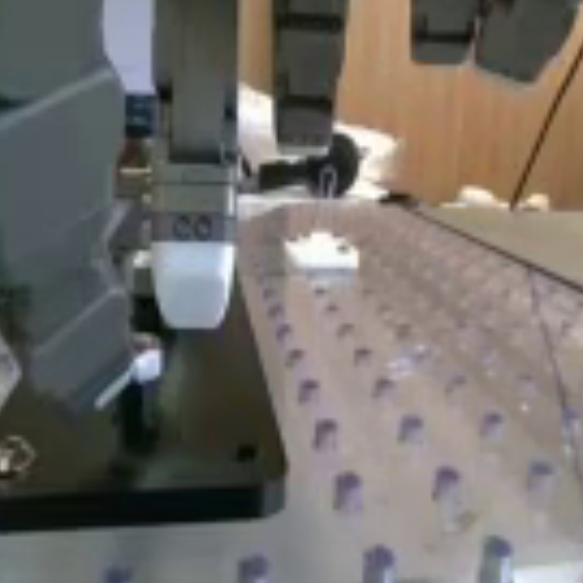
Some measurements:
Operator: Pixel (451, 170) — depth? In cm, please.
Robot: 291.1 centimeters.
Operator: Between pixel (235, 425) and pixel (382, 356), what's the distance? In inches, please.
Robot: 3.3 inches.
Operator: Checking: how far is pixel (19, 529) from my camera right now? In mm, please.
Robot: 119 millimeters.
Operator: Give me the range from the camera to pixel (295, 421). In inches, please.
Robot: 6.7 inches.
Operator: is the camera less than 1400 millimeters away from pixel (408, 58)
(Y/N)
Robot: N.
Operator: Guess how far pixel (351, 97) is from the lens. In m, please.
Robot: 2.733 meters.
